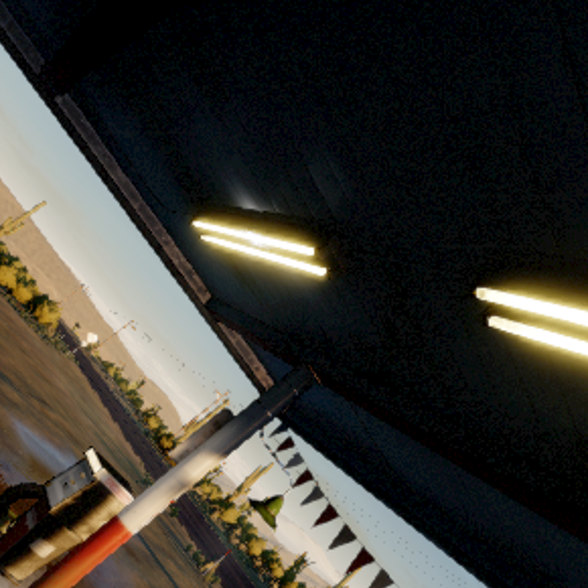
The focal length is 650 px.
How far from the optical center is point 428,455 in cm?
620

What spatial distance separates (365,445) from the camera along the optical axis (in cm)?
831

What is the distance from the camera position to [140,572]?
13.0 metres

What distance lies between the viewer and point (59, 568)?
20.5 ft

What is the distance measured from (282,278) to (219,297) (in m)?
3.62

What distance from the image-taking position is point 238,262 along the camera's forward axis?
7578mm

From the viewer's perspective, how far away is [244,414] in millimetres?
6875

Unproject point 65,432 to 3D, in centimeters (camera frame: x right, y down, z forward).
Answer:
(-680, 428, 1961)

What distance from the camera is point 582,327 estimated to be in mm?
2668

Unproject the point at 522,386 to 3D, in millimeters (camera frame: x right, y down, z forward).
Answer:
(1349, 553, 3699)

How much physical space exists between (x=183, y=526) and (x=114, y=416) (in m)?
16.6

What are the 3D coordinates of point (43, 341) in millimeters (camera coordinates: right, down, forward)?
(-15004, 3224, 40654)

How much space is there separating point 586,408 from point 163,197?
647cm

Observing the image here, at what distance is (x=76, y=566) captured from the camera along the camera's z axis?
6.26 meters

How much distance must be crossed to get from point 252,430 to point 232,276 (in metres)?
2.23

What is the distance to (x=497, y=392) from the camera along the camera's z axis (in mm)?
4021

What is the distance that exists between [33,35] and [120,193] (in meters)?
2.02

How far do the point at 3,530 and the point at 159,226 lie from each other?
4646 mm
